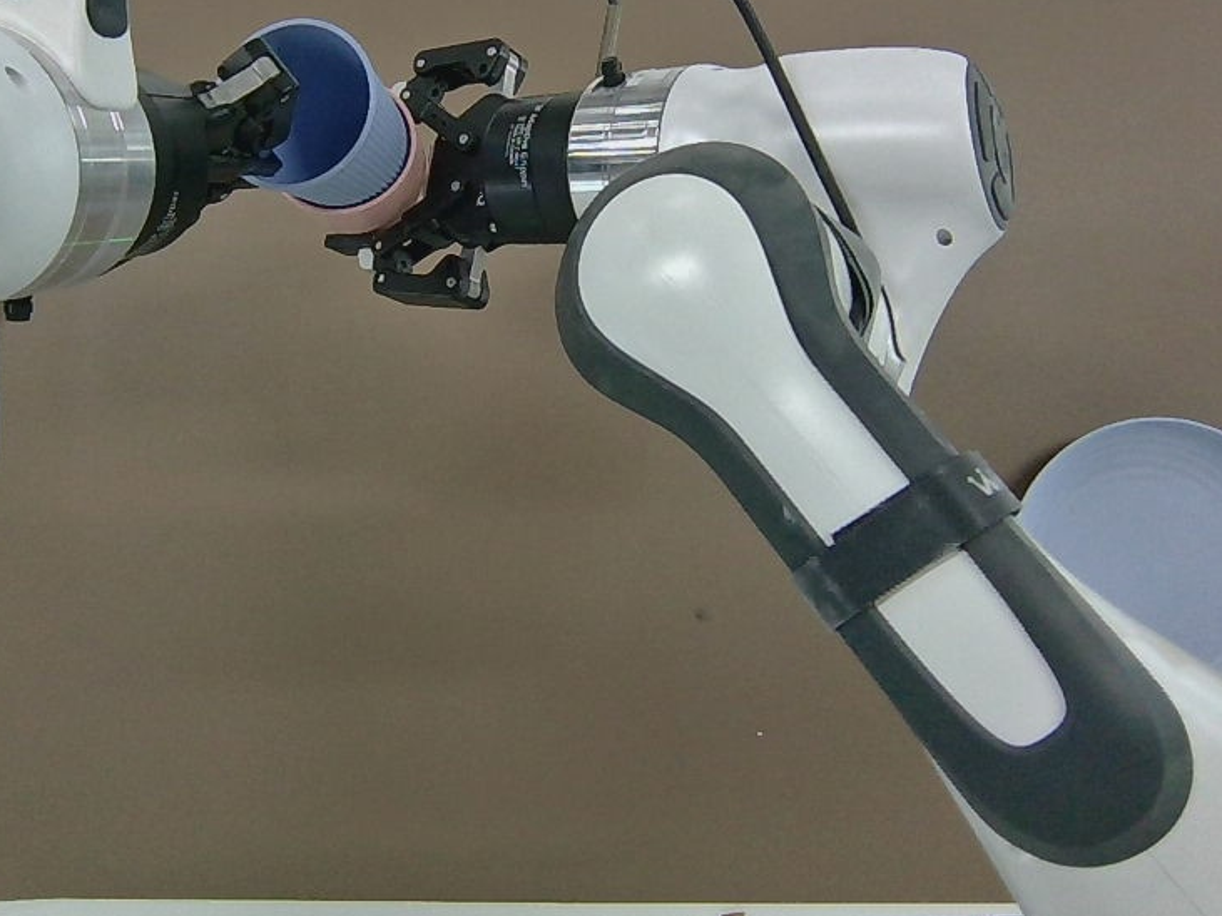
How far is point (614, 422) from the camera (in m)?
0.849
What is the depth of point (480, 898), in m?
0.813
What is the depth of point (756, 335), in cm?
36.3
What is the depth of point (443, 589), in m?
0.839
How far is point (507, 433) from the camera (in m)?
0.849
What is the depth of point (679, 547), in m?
0.839
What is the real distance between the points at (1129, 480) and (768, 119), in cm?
55.2
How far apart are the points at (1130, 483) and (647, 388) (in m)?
0.626
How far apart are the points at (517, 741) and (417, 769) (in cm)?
7.5
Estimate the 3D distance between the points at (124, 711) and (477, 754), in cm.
25.7
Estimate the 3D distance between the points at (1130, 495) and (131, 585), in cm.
73.7
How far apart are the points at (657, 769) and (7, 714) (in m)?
0.465
